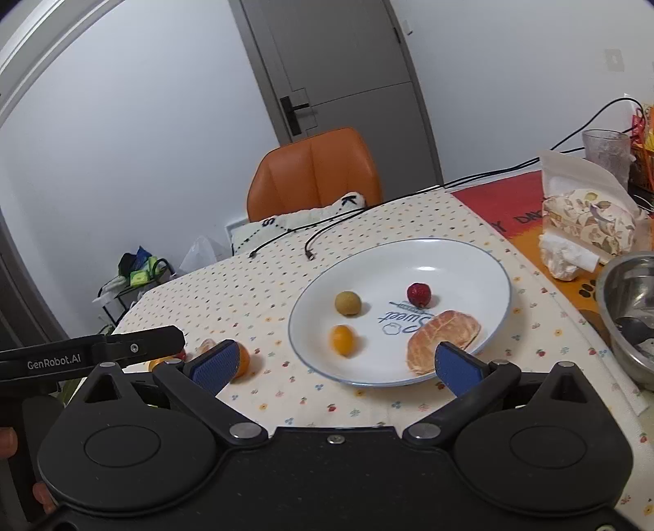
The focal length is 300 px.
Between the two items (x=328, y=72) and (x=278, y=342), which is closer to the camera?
(x=278, y=342)

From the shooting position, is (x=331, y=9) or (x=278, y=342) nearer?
(x=278, y=342)

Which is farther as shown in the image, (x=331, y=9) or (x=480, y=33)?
(x=331, y=9)

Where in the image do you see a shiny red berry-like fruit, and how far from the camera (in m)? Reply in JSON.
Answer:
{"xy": [418, 294], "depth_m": 0.287}

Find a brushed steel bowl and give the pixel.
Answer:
[630,310]

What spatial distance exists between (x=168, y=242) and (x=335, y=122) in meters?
1.310

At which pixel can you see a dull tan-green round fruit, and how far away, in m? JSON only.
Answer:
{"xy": [348, 302], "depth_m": 0.308}

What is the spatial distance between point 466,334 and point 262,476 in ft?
0.708

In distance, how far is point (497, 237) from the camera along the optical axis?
0.356 metres

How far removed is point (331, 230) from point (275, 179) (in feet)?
1.739

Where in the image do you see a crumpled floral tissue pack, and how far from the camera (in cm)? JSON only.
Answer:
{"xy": [589, 220], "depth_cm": 24.6}

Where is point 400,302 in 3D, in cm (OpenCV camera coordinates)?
(6.6, 3.4, 31.2)

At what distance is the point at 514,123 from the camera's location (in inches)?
33.45

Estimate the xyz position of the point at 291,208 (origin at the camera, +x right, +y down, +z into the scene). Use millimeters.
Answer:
(-152, -206, 1019)

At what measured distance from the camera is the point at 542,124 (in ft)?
2.314

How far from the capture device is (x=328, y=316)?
0.314 meters

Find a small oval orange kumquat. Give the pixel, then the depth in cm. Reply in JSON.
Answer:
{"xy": [342, 340], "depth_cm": 26.8}

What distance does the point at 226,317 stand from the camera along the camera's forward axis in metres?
0.407

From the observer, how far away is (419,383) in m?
0.224

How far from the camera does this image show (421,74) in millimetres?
1410

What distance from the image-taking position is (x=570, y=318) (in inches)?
8.16

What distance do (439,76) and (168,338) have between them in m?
1.577
